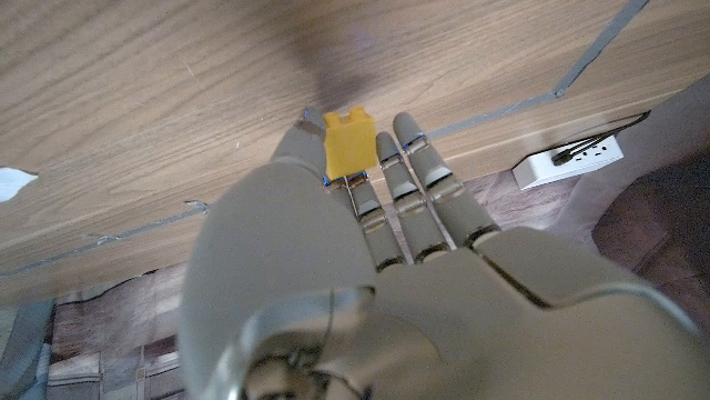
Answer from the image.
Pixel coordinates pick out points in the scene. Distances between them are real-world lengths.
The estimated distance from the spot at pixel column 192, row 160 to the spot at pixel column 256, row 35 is 144 millimetres.
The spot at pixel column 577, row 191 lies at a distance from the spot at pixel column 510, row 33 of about 467 millimetres.
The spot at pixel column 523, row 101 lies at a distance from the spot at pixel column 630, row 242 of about 398 millimetres.
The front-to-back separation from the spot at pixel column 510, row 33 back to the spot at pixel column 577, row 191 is 313 millimetres.
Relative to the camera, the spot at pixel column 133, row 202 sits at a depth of 282 millimetres.
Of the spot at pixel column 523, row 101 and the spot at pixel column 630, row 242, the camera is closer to the spot at pixel column 523, row 101.
